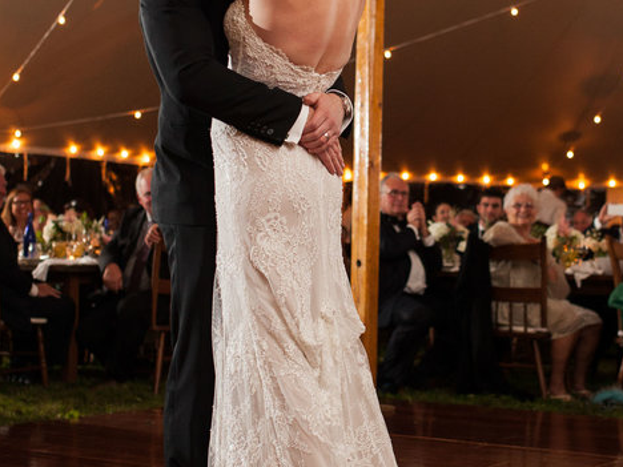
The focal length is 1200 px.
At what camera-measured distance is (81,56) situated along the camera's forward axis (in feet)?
32.7

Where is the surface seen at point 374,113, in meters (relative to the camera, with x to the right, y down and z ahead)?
(0.27, -0.52, 5.18)

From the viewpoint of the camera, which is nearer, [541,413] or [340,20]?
[340,20]

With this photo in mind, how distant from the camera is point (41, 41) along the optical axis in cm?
953

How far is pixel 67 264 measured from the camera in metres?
6.89

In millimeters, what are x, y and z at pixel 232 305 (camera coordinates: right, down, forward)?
(-158, 144, 2436)

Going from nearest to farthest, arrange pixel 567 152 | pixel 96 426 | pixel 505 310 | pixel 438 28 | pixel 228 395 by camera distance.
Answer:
pixel 228 395, pixel 96 426, pixel 505 310, pixel 438 28, pixel 567 152

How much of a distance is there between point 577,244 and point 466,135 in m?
6.17

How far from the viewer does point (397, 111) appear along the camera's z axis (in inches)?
478

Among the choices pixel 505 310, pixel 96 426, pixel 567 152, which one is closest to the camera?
pixel 96 426

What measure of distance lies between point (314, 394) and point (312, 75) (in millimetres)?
660

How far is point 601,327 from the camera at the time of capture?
6.52m

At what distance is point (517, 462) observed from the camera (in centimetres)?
406

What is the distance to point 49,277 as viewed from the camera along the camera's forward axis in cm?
698

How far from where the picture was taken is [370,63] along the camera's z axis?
519 centimetres

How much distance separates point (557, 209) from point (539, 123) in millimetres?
2443

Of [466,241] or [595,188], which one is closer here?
[466,241]

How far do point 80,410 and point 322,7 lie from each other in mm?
3364

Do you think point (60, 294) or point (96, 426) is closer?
point (96, 426)

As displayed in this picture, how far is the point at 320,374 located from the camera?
8.03 ft

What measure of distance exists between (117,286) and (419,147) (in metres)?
6.72

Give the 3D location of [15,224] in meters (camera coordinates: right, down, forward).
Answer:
(-1.95, -0.06, 8.12)

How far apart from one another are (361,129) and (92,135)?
21.4ft
